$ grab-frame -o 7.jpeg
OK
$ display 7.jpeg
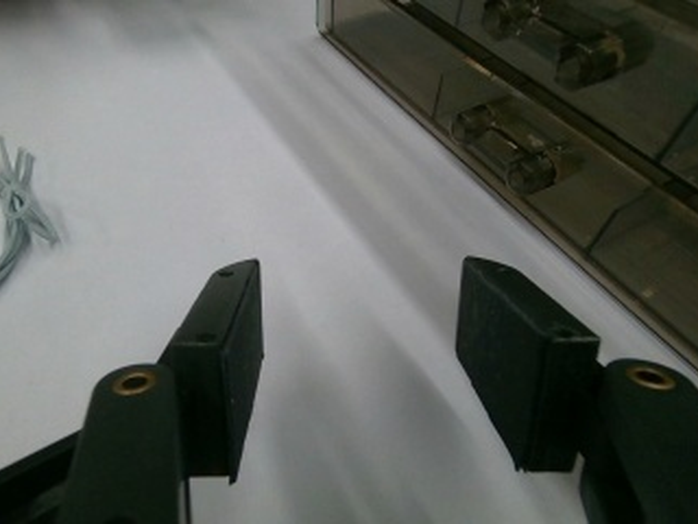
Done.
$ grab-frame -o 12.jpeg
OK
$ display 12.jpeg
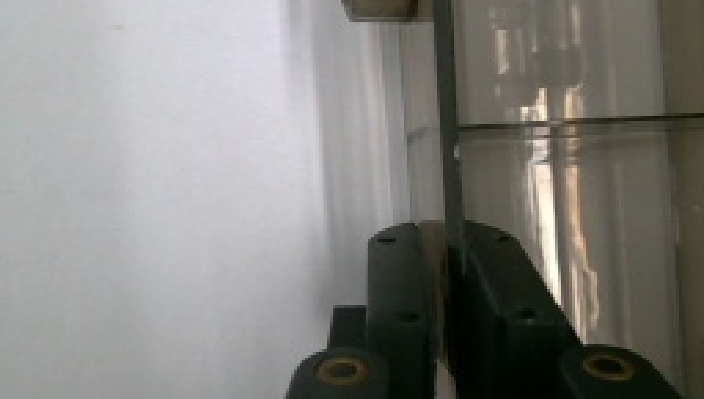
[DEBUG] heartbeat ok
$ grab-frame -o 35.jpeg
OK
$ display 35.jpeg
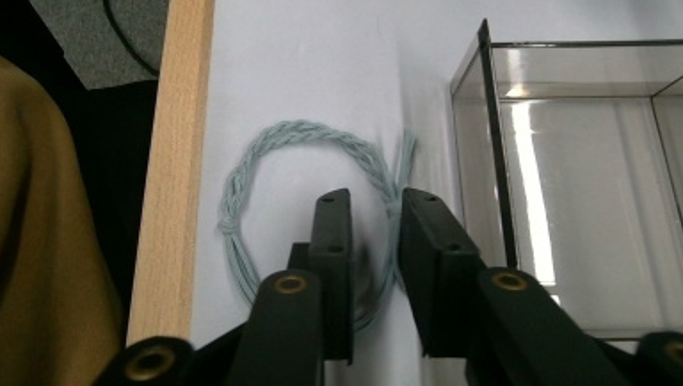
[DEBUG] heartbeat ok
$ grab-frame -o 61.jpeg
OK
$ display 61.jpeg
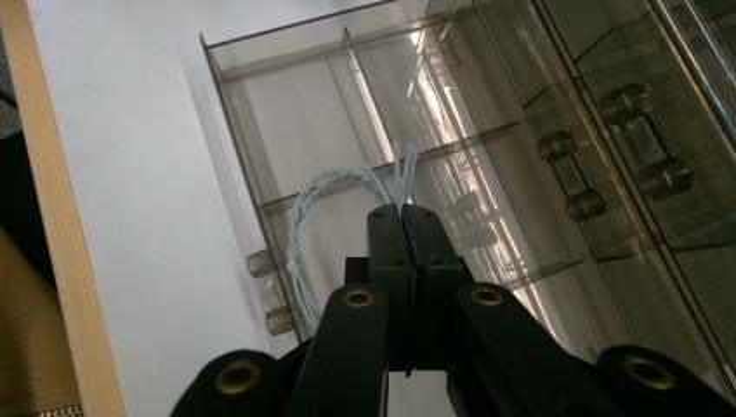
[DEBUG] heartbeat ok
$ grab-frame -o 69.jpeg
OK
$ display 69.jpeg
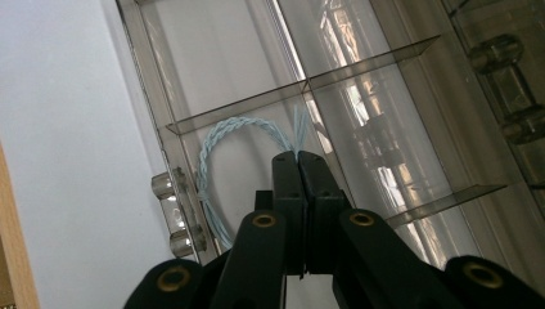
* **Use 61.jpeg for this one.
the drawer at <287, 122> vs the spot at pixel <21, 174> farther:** The spot at pixel <21, 174>
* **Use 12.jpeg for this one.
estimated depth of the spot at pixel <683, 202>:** 10.8 centimeters
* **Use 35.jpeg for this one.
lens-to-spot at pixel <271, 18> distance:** 13.0 centimeters
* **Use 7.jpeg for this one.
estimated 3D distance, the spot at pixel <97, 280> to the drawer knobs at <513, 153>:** 12.6 centimeters
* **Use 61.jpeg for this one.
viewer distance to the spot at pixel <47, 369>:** 19.6 centimeters
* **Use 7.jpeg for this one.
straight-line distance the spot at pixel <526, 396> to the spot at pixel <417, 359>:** 5.2 centimeters
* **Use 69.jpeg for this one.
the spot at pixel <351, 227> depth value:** 6.6 centimeters
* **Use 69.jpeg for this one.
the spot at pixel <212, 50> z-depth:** 14.1 centimeters
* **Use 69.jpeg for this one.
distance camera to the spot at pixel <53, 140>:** 13.1 centimeters
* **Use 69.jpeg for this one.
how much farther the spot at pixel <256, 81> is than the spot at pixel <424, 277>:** 8.9 centimeters
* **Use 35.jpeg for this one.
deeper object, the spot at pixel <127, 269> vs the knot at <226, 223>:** The spot at pixel <127, 269>
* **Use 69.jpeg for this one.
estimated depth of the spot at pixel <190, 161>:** 13.4 centimeters
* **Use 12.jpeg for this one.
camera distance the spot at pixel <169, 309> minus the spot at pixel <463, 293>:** 2.5 centimeters
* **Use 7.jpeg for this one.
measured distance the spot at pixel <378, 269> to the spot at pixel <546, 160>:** 5.6 centimeters
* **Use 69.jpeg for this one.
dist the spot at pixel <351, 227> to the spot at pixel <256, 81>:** 9.6 centimeters
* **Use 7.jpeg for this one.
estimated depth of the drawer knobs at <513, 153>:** 14.0 centimeters
